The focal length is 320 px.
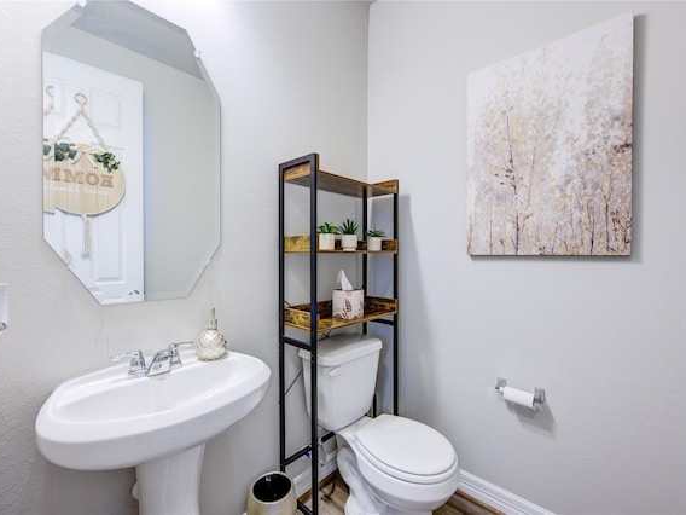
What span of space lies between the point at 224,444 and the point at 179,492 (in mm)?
317

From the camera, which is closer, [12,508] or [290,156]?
[12,508]

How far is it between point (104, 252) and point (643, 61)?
191 centimetres

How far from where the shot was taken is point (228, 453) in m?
1.26

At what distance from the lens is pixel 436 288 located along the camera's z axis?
165 centimetres

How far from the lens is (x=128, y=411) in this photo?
0.90 metres

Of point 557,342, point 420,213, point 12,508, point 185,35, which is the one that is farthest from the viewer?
point 420,213

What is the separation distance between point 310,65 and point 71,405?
1.64m

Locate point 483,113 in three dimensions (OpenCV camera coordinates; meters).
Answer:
(0.63, -0.65, 1.47)

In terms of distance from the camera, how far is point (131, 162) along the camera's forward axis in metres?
1.02

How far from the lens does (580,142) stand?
1.24 metres

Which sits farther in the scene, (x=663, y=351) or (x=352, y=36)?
(x=352, y=36)

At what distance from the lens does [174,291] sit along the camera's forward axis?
111 cm

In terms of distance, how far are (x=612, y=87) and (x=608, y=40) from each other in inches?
6.9

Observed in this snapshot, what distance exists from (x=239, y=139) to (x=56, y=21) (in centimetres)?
60

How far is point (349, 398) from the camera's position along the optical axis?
148cm

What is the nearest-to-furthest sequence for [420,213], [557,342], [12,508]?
[12,508], [557,342], [420,213]

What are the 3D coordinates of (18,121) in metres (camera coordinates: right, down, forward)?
(-0.86, -0.36, 0.80)

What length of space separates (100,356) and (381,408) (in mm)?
1433

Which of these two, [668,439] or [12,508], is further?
[668,439]

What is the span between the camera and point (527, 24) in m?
1.37

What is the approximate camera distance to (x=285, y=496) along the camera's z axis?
1242 mm

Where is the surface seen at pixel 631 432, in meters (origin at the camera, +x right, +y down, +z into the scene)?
(1.04, 0.63, 1.19)
